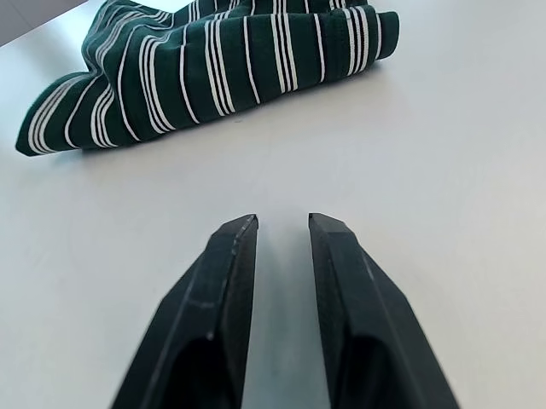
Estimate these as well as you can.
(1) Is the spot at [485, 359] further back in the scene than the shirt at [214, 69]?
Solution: nope
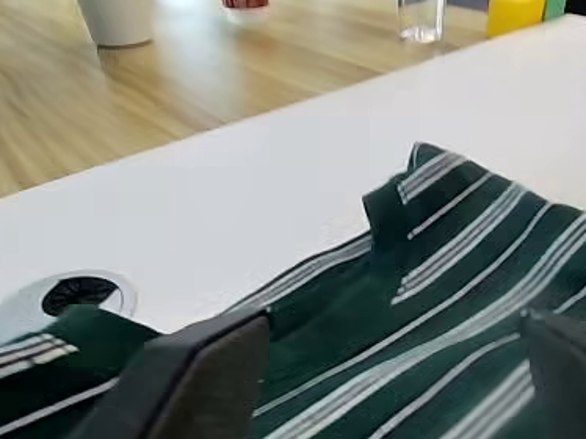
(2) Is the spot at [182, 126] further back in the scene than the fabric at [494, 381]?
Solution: yep
